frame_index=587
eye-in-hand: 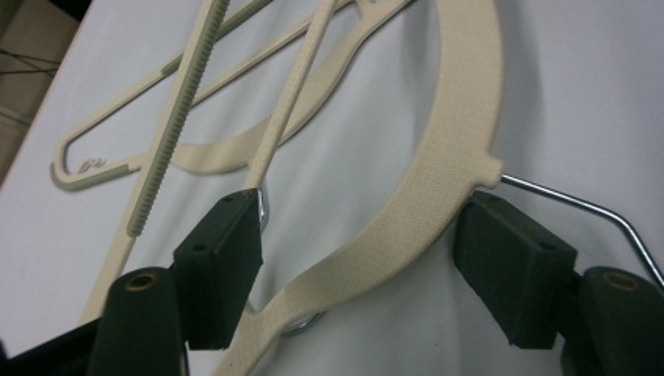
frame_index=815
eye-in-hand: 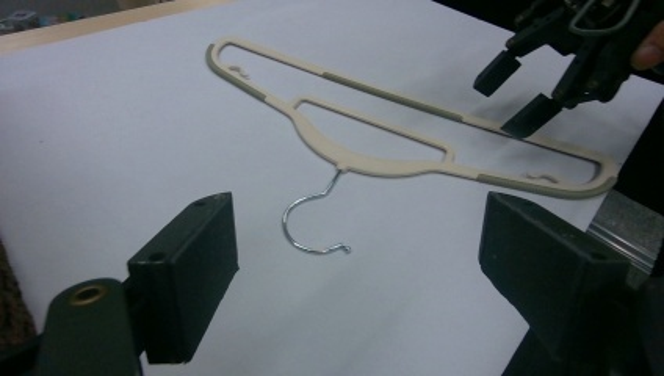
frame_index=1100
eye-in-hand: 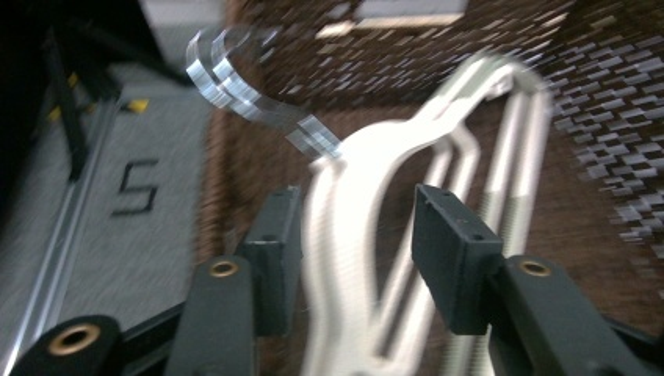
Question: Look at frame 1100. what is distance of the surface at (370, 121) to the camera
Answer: Roughly 0.288 m.

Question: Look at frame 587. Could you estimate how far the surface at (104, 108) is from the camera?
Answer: Roughly 0.285 m.

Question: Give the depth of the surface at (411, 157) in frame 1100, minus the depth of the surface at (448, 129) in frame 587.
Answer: 0.163 m.

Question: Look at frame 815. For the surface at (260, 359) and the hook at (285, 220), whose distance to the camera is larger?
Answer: The hook at (285, 220).

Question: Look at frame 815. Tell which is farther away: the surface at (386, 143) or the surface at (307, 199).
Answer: The surface at (386, 143).

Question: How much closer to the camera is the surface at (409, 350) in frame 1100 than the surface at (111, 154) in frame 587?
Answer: 0.061 m.

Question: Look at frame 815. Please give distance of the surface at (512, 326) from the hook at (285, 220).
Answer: Roughly 0.155 m.

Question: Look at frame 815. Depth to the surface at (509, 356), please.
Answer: Roughly 0.188 m.

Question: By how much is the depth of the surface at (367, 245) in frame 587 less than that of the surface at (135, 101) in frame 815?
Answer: 0.209 m.

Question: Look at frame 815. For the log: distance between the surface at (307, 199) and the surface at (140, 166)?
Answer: Roughly 0.130 m.

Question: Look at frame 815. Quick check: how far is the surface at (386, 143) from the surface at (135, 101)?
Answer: Roughly 0.231 m.

